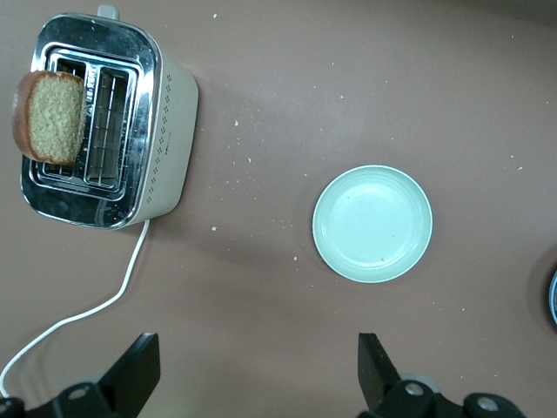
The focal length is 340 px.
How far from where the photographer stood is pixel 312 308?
602 millimetres

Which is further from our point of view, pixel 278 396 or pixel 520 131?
pixel 278 396

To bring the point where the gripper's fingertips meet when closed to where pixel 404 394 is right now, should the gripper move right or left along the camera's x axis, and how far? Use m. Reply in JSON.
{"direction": "right", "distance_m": 0.048}

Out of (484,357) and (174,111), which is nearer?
(174,111)

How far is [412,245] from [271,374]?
13.69 inches

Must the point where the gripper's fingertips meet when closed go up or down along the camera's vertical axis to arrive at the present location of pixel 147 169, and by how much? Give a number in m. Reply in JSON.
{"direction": "up", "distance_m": 0.115}

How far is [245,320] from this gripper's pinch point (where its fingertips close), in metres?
0.468

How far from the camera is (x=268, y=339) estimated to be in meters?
0.612

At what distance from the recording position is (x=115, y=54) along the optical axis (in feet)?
1.269

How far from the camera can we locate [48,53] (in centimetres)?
38.9

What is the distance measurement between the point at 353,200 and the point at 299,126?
154mm

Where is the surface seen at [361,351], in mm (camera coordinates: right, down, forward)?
(35, 60, 145)

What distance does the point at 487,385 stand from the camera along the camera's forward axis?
1.994ft

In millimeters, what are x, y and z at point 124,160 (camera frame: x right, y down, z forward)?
(-188, -62, 401)

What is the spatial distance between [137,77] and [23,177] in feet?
0.605

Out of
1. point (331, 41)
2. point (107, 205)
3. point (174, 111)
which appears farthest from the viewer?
point (331, 41)

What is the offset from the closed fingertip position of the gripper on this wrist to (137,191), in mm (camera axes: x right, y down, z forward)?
(-165, -88, 245)

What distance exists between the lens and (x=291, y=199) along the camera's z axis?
0.582 meters

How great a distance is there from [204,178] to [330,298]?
30.5cm

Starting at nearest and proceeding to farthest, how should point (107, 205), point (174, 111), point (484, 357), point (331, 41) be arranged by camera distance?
point (107, 205) → point (174, 111) → point (331, 41) → point (484, 357)

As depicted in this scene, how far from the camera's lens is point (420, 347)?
604 mm

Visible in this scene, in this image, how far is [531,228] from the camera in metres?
0.573

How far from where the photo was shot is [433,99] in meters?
0.555

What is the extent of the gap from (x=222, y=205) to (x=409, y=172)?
32.4 cm

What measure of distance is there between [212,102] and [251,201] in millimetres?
179

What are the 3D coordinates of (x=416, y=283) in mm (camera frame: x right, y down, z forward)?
(238, 124, 591)
